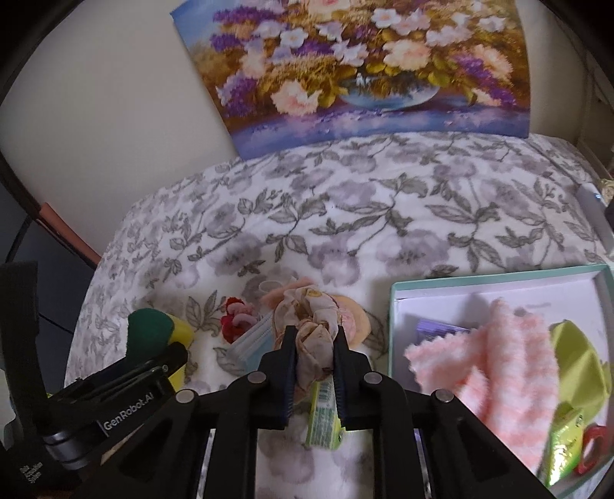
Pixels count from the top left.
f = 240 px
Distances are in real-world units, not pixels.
[request] How far do you reckon point (325, 162) is from point (413, 379)?
[reply] 12.7 inches
[request] Depth to point (413, 379), please.
[reply] 6.5 inches
[request] From where the camera stands, is point (437, 341) or point (325, 162) closer?
[reply] point (437, 341)
[request] Work out how far point (462, 381) is from the camera's viewpoint.
[reply] 4.3 inches
[request] Compute the depth of point (493, 294) in camera coordinates.
[reply] 6.8 inches
[request] I'm checking: point (230, 244) further than 30 inches from the camera? Return a boolean.
[reply] false
